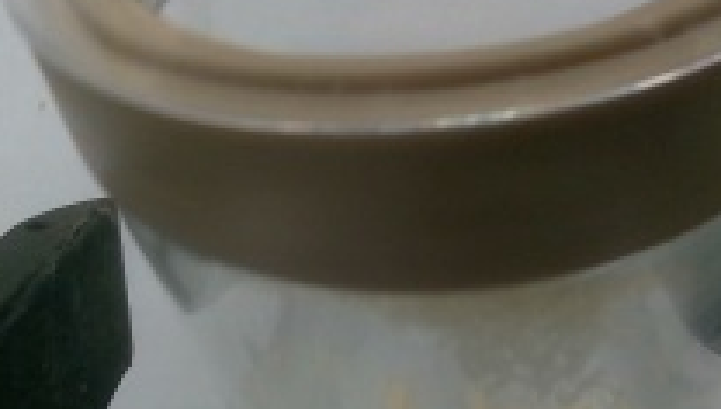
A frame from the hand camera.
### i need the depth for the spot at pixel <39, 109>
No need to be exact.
Along the camera's viewing axis, the spot at pixel <39, 109> is 22 centimeters out.

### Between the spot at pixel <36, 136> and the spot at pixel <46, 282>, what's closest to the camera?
Checking the spot at pixel <36, 136> against the spot at pixel <46, 282>, the one with less depth is the spot at pixel <46, 282>.

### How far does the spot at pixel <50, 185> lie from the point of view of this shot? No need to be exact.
Looking through the camera, the spot at pixel <50, 185> is about 19 centimeters away.

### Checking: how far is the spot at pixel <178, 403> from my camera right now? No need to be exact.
The distance from the camera to the spot at pixel <178, 403> comes out to 14 centimeters.

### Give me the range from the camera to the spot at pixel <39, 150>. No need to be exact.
In this image, the depth of the spot at pixel <39, 150> is roughly 20 centimeters.

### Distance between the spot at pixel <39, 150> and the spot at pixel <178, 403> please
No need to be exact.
The actual distance between the spot at pixel <39, 150> and the spot at pixel <178, 403> is close to 10 centimeters.

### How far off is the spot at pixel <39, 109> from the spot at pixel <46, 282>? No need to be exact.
The Euclidean distance from the spot at pixel <46, 282> to the spot at pixel <39, 109> measures 16 centimeters.

